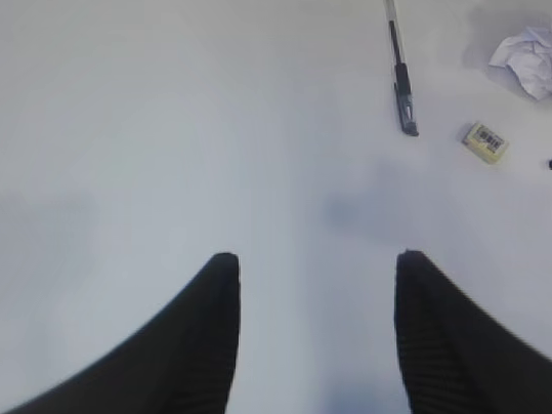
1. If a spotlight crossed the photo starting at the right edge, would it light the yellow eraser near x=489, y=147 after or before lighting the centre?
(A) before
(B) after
A
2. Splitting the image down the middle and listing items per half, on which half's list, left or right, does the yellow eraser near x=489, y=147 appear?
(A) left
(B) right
B
